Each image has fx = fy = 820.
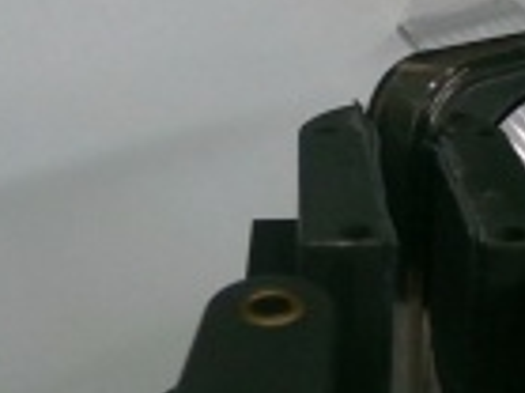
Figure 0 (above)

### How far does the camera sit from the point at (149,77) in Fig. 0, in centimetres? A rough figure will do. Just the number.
32

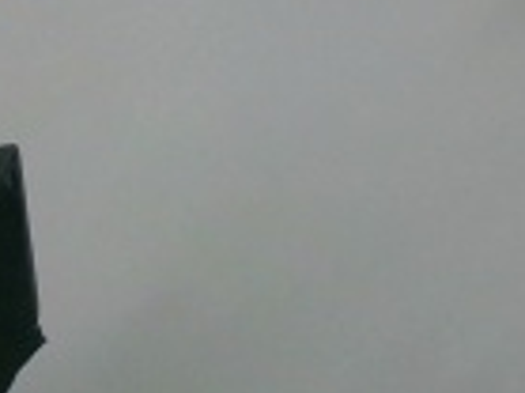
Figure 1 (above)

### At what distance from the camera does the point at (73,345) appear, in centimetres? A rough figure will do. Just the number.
25

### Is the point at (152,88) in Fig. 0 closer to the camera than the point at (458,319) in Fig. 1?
no

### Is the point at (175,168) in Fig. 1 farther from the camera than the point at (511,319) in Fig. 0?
yes

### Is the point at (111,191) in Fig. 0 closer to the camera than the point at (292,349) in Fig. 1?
no

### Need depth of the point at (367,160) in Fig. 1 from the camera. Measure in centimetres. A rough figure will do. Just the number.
28

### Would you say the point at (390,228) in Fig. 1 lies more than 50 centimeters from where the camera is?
no

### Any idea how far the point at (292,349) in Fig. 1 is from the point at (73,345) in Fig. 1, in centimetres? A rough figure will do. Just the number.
7

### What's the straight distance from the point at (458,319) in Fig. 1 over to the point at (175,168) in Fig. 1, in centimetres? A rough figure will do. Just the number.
11

